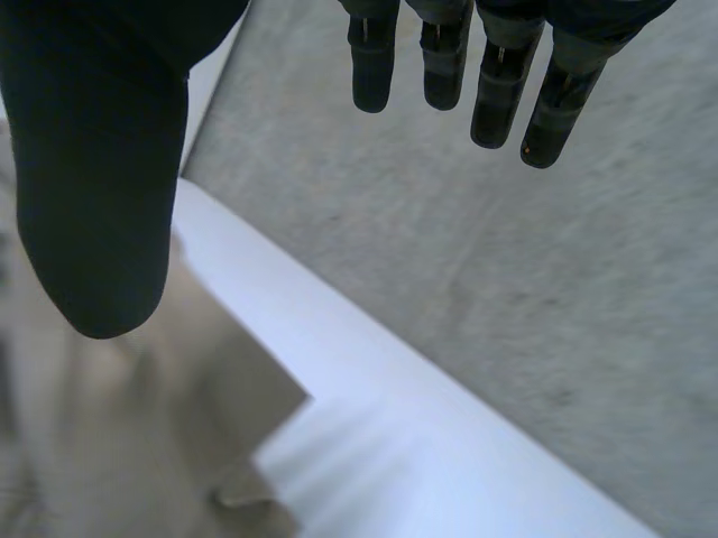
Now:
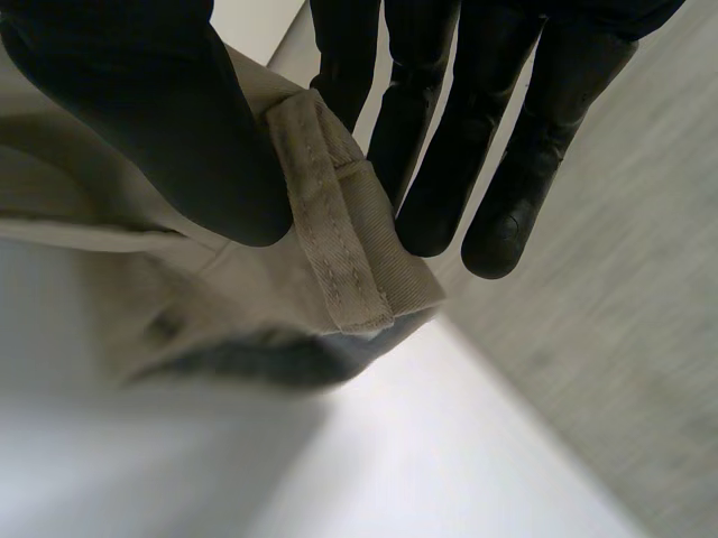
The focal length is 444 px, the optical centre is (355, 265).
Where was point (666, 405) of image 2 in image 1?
[698, 457]
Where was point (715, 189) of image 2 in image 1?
[688, 208]
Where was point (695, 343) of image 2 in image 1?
[710, 380]
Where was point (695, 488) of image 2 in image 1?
out of view
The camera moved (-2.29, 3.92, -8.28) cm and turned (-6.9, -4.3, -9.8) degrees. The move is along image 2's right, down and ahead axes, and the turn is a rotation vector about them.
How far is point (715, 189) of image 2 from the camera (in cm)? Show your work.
Same point in image 1: (688, 208)
Lens distortion: small
Without the rotation = (688, 208) rotated by (6.9, 4.3, 9.8) degrees = (759, 213)
Parallax in x = 759 - 715 = 44 px
Pixels from centre = 759 - 355 = 404 px
Depth = (focal length * move right - pixels from centre * move ahead) / parallax = (444 * (-2.29) - 404 * (-8.28)) / 44 = (-1016.76 - (-3345.12)) / 44 = 2328.36 / 44 = 52.9 cm
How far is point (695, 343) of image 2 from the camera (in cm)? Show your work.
Same point in image 1: (710, 380)
Lens distortion: small
Without the rotation = (710, 380) rotated by (6.9, 4.3, 9.8) degrees = (733, 393)
Parallax in y = 393 - 343 = 50 px
Pixels from centre = 393 - 265 = 128 px
Depth = (focal length * move down - pixels from centre * move ahead) / parallax = (444 * 3.92 - 128 * (-8.28)) / 50 = (1740.48 - (-1059.84)) / 50 = 2800.32 / 50 = 56.0 cm
